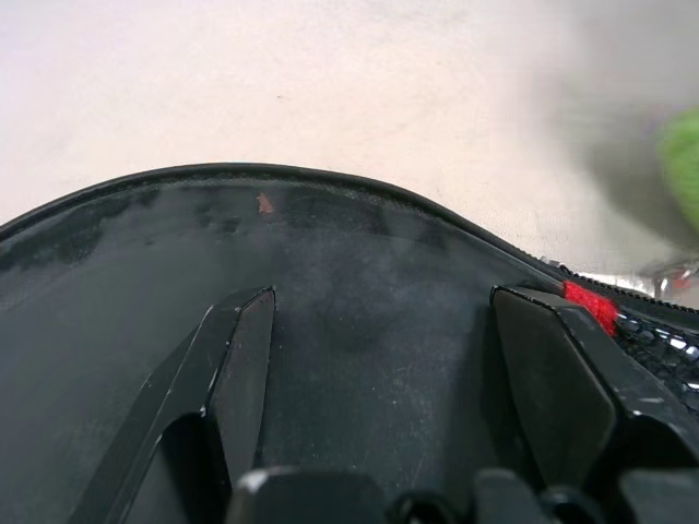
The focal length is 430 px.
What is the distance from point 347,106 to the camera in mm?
167

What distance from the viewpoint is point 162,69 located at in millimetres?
182

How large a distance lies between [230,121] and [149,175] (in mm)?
49

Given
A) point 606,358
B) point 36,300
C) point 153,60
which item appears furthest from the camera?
point 153,60

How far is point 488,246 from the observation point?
108 mm

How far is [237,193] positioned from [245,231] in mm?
12

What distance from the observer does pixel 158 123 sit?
160 millimetres

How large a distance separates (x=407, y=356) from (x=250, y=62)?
0.151 metres

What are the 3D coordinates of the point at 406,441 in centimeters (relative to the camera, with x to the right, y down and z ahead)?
(1.3, 3.7, 9.1)

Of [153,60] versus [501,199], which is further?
[153,60]

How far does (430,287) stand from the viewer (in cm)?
10.9

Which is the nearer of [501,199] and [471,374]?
[471,374]

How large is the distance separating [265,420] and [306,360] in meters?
0.016

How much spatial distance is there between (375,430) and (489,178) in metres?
0.090

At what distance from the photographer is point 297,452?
0.297 ft

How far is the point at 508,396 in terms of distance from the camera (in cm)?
9.5

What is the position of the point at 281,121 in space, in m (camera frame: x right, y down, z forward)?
(-0.025, -0.055, 0.161)

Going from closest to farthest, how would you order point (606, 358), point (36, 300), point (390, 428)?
point (606, 358), point (390, 428), point (36, 300)

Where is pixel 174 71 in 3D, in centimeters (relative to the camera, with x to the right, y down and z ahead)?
(-7.4, -8.4, 18.1)

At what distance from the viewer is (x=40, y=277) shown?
4.54 inches

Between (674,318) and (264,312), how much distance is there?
8.8 cm

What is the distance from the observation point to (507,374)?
3.82 inches

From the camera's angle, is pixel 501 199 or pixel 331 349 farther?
pixel 501 199
